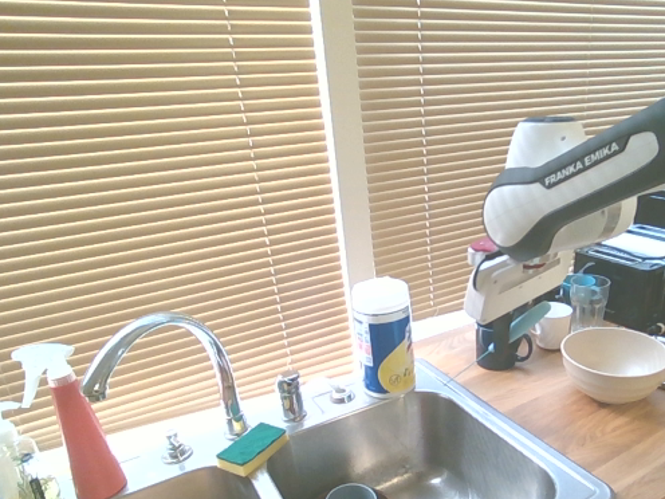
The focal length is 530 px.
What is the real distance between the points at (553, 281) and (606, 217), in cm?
21.9
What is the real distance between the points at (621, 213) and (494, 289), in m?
0.180
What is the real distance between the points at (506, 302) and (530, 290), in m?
0.053
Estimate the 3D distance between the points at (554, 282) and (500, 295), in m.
0.128
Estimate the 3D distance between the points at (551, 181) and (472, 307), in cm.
24.0
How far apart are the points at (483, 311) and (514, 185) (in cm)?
20.1
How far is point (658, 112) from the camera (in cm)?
41.6
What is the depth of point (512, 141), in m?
0.651
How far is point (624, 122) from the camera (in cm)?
44.2
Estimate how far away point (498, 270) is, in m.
0.685
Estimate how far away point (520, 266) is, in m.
0.713
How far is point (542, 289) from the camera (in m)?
0.779
